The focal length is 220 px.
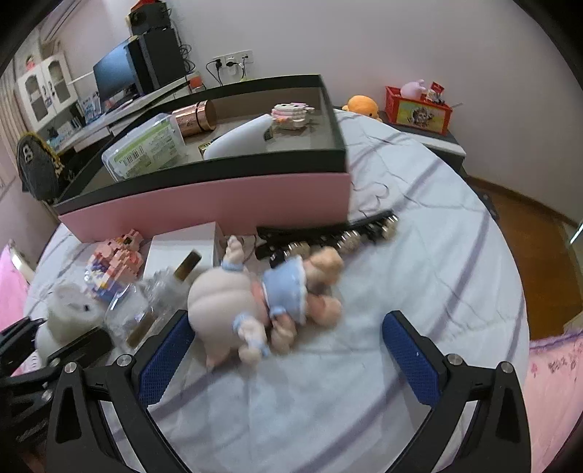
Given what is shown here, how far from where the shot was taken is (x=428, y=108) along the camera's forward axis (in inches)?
29.84

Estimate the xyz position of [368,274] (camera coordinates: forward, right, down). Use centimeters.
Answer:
(12.2, 4.6, 1.4)

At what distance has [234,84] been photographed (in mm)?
249

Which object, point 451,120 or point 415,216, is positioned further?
point 451,120

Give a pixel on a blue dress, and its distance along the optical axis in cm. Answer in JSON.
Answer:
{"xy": [284, 290], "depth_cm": 9.8}

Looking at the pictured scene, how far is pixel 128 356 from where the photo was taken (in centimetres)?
6.3

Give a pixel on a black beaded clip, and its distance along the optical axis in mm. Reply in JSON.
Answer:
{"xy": [328, 237], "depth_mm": 131}

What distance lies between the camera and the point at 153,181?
11.7 cm

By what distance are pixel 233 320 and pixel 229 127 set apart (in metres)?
0.268

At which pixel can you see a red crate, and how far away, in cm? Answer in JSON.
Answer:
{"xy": [418, 108], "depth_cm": 77.9}

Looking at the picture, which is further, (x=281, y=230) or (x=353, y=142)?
(x=353, y=142)

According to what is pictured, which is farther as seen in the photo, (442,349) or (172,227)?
(172,227)

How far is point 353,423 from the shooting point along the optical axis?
77 mm

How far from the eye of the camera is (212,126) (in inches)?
10.26

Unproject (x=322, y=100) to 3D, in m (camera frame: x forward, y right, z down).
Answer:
(0.214, 0.040, -0.171)

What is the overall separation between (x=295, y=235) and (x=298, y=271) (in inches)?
1.49

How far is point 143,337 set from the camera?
3.90 inches

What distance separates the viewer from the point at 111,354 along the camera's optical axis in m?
0.104

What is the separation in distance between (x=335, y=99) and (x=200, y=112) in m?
1.116

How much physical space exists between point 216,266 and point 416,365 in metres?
0.111
